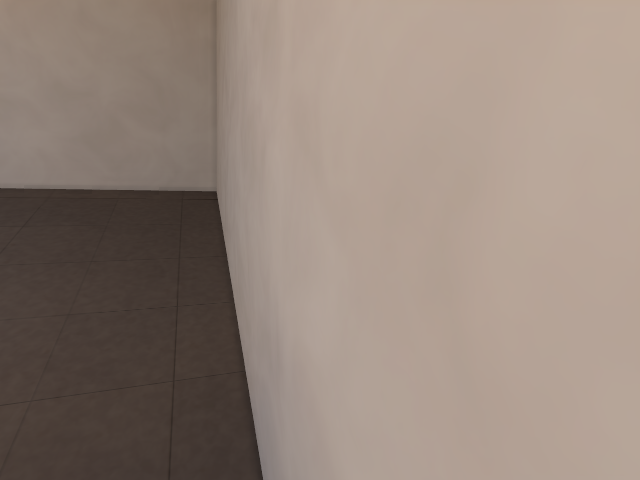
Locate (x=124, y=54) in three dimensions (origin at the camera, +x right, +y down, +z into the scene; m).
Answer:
(-1.473, -1.397, 2.746)

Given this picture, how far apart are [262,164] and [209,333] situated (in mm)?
1067

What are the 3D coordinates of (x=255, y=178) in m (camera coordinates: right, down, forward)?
(-0.216, -0.206, 1.220)

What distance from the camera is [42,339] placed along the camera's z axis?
1.64m

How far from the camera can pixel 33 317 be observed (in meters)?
1.75

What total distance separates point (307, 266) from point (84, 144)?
3069mm

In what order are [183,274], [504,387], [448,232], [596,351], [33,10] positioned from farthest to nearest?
[33,10], [183,274], [448,232], [504,387], [596,351]

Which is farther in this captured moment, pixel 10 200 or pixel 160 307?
pixel 10 200

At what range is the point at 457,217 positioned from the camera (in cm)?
28.3

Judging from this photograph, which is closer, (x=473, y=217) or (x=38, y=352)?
(x=473, y=217)

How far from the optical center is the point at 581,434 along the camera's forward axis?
0.639 feet

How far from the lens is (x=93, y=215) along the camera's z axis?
272.4 cm

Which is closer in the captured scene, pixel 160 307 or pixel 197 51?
pixel 160 307

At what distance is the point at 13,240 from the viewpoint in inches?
90.53

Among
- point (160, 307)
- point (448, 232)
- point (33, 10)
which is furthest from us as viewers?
point (33, 10)

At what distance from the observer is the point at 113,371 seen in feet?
5.06

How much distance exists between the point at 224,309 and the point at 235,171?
2.443 feet

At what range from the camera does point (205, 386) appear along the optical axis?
1.53 metres

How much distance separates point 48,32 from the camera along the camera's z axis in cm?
255.8

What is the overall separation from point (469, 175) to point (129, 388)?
1634 mm

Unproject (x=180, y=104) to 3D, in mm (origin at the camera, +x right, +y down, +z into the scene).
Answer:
(-1155, -1121, 3017)

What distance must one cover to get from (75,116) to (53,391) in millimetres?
2275

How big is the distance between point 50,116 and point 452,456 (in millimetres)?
3496
